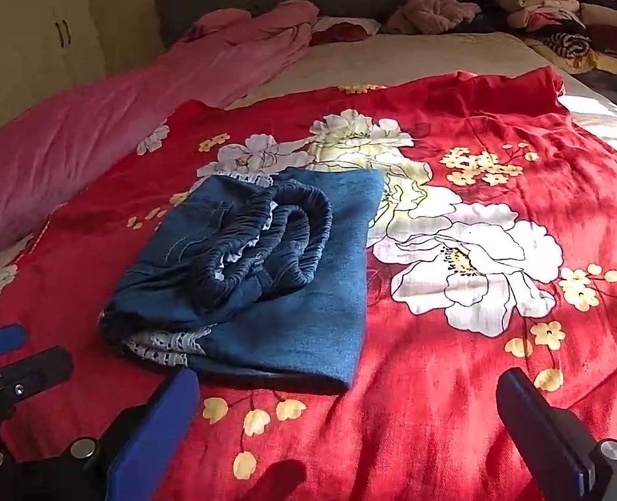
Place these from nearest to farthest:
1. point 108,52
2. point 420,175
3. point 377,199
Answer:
point 377,199
point 420,175
point 108,52

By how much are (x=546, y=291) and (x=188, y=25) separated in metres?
2.464

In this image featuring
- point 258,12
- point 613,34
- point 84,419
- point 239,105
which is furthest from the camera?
point 258,12

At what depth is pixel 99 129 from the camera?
0.643 meters

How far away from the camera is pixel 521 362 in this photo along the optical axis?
0.605ft

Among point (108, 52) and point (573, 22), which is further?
point (108, 52)

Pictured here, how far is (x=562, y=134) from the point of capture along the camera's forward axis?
0.369 metres

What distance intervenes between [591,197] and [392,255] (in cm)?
20.2

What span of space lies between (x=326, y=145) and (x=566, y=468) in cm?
45.0

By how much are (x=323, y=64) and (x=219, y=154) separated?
783mm

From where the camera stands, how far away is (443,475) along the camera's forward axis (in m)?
0.148

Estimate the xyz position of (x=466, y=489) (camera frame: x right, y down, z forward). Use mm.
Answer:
(73, 115, 139)

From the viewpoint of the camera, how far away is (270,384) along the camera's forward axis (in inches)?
8.60

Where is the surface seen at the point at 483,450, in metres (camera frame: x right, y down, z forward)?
(0.086, 0.101, 0.152)

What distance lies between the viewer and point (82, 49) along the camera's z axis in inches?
85.53

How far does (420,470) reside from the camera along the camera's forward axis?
15.4 cm

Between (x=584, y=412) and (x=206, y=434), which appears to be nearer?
(x=584, y=412)

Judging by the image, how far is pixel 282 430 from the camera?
194 millimetres

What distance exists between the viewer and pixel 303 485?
169 millimetres

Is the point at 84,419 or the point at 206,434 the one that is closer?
the point at 206,434

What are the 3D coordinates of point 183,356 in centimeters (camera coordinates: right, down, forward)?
(-8.6, 7.0, 23.6)

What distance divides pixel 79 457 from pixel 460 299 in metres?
0.231

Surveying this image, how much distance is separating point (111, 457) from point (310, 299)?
18.0 cm
